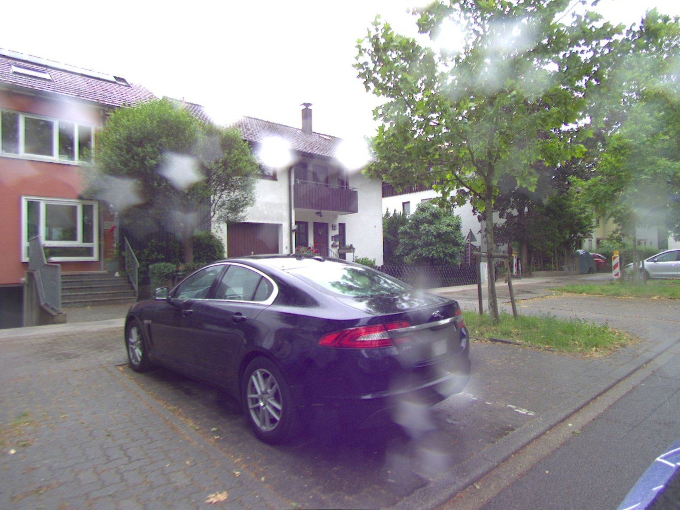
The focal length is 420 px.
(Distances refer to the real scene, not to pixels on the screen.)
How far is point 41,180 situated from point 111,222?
247cm

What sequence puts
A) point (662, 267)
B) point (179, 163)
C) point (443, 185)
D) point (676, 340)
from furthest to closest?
point (662, 267) > point (179, 163) > point (443, 185) > point (676, 340)

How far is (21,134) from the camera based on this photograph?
44.7 feet

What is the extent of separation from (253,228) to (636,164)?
560 inches

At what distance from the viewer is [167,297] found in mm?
4701

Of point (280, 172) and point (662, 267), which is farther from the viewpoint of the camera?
point (662, 267)

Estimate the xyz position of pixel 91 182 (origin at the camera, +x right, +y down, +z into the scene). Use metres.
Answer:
(-6.39, -1.78, 10.70)

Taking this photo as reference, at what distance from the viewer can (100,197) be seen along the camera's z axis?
1215 cm

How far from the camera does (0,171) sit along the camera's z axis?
1317 cm

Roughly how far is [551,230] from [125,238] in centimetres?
2202

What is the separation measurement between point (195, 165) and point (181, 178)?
71cm

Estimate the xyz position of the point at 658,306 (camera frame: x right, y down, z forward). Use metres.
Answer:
(8.48, 1.31, 11.45)

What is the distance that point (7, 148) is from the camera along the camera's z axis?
53.3 feet

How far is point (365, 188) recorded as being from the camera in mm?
22245

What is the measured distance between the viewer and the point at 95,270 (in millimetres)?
14064

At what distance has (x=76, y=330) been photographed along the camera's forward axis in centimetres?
779

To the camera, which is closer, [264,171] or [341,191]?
[264,171]

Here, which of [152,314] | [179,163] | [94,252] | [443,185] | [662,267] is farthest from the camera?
[662,267]

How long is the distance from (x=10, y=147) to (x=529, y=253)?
2638 centimetres

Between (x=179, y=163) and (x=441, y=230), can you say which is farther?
(x=441, y=230)

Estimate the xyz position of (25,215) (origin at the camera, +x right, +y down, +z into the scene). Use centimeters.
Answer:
(-1022, -124, 1346)

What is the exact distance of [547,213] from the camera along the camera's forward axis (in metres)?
26.4

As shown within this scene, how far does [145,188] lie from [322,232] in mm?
10470
